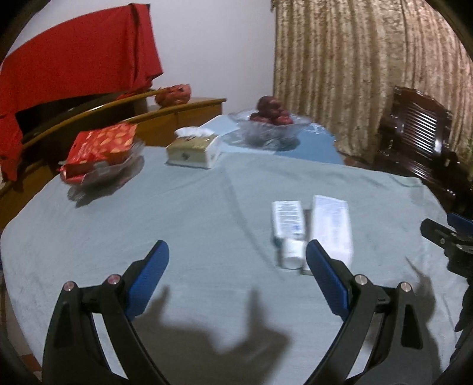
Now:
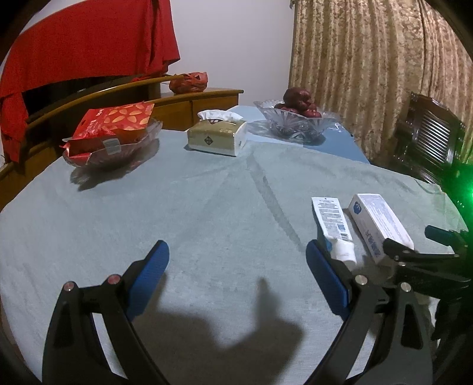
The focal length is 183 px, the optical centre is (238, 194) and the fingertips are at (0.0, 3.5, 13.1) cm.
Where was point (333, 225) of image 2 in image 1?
[288, 226]
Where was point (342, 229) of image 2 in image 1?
[297, 229]
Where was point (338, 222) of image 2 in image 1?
[295, 223]
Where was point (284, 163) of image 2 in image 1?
[251, 171]
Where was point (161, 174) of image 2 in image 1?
[145, 189]
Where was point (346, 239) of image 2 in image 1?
[297, 238]
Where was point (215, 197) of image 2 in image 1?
[189, 207]
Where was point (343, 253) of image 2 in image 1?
[290, 251]
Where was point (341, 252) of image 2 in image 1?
[287, 250]
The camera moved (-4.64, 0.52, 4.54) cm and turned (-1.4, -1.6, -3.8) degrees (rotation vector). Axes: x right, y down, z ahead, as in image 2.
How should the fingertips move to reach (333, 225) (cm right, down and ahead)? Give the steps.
Match in image 1: (288, 226)
Lens distortion: too large to triangulate
Estimated depth ≈ 21.5 cm
Right of the camera ≈ 12.5 cm
Down from the camera ≈ 4.1 cm
Offset = (right, down, depth) - fingertips = (12.5, 4.1, 21.5) - (0.0, 3.5, 13.1) = (12.5, 0.6, 8.4) cm
If I closed now, would that point be between the fingertips? no
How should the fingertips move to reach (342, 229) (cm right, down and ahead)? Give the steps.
Match in image 1: (297, 229)
Lens distortion: too large to triangulate
Estimated depth ≈ 20.9 cm
Right of the camera ≈ 13.7 cm
Down from the camera ≈ 4.5 cm
Offset = (right, down, depth) - fingertips = (13.7, 4.5, 20.9) - (0.0, 3.5, 13.1) = (13.7, 1.0, 7.8) cm
If I closed now, would that point be between the fingertips? no
